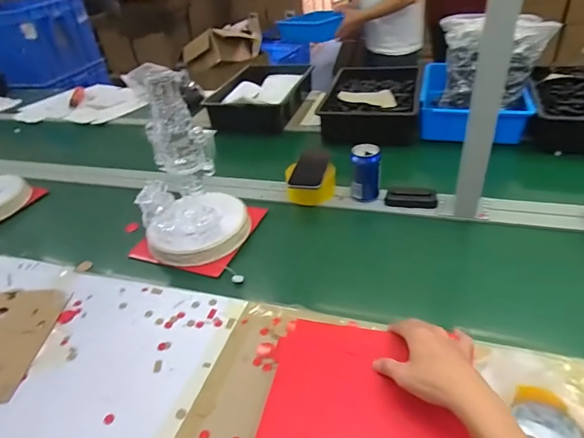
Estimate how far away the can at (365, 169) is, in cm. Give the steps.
Opposite edges: (365, 143), (365, 202)
Actual span ≈ 12.6 cm
Apparent span = 202 − 143 = 59 px
Focal length ≈ 410 px
Distance from the camera = focal length × actual span / apparent span = 410 × 12.6 / 59 = 87.6 cm
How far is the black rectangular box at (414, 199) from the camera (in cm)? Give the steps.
Opposite edges: (384, 198), (438, 200)
Actual span ≈ 11.4 cm
Apparent span = √((438 − 384)² + (200 − 198)²) = 54 px
Distance from the camera = focal length × actual span / apparent span = 410 × 11.4 / 54 = 86.6 cm
